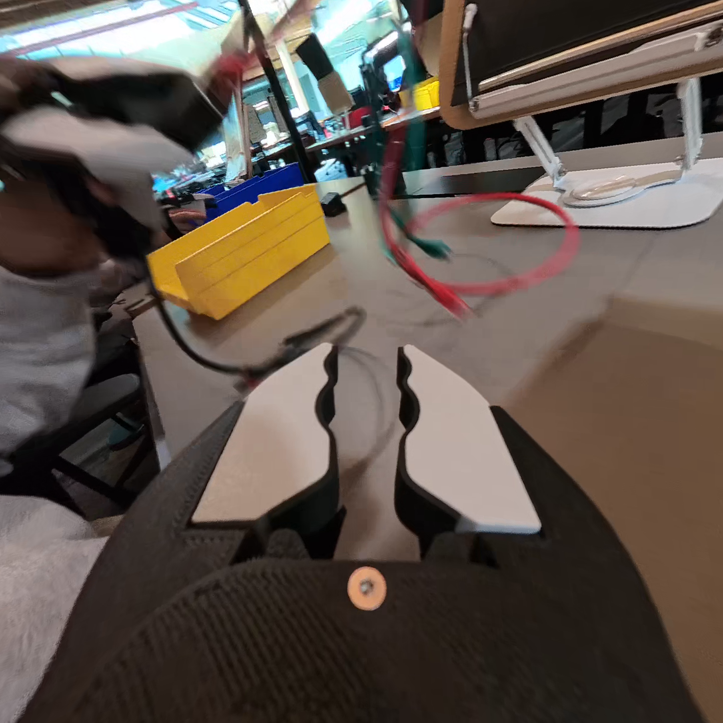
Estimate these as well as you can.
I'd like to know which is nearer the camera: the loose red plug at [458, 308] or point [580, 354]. point [580, 354]
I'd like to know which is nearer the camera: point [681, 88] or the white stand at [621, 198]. point [681, 88]
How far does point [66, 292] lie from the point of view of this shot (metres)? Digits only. 0.272
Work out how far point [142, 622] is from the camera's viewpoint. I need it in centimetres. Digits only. 4.9
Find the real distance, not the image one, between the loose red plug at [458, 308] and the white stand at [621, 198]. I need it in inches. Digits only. 9.6
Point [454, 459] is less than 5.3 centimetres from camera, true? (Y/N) N
